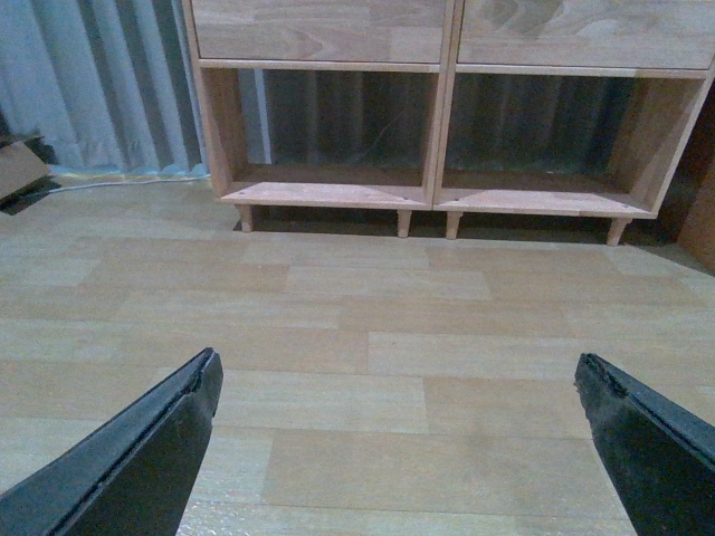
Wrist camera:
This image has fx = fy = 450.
Q1. How far into the scene is pixel (148,73), counting from the camera? (Unit: cm)
A1. 146.9 centimetres.

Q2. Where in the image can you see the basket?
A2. Not in frame.

Q3. distance camera the wooden floor at (358,314)
(Unit: cm)
A3. 96.9 centimetres.

